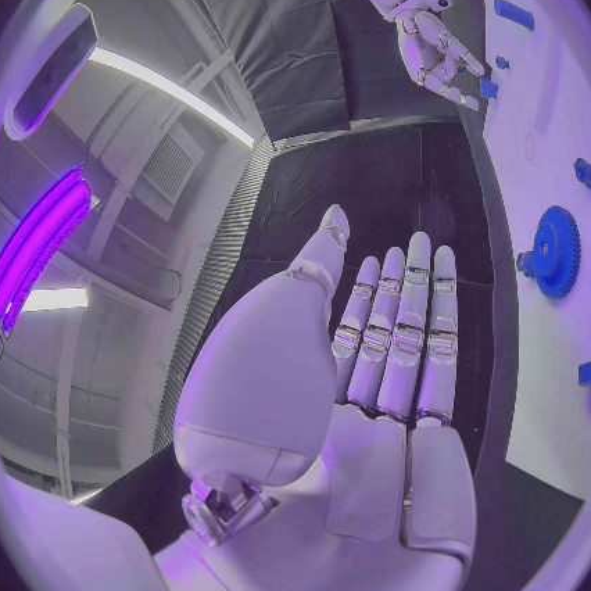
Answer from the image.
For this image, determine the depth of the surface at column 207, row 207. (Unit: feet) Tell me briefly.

About 6.1 feet.

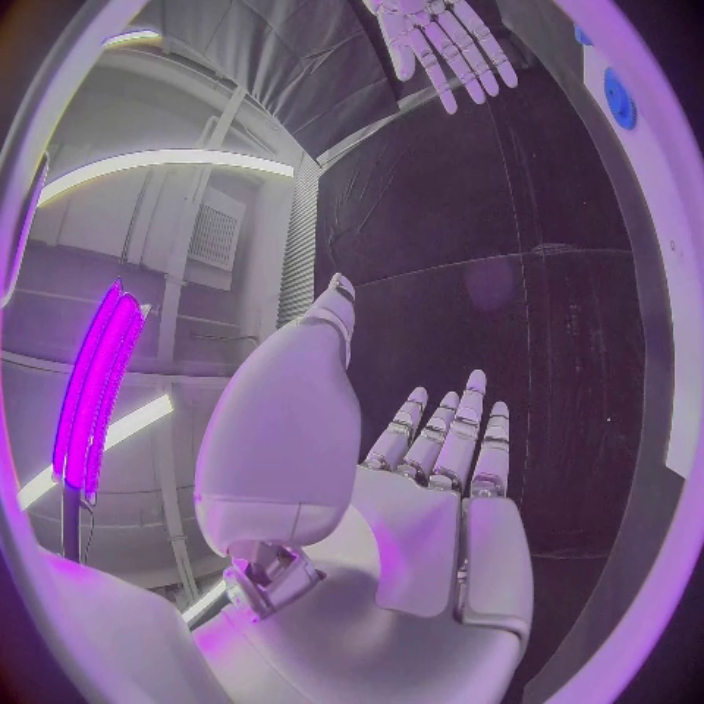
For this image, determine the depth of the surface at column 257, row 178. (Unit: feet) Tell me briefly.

About 5.8 feet.

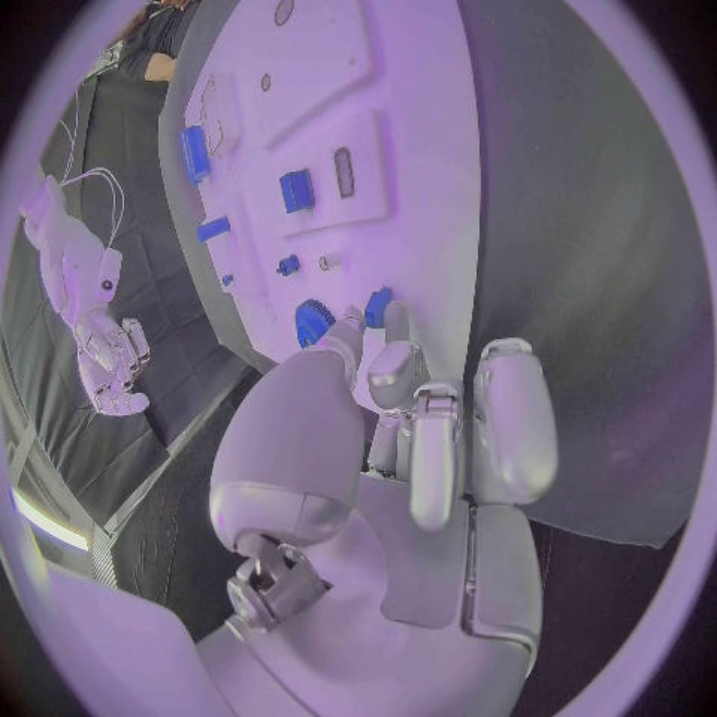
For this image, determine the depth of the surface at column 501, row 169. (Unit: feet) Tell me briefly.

About 0.2 feet.

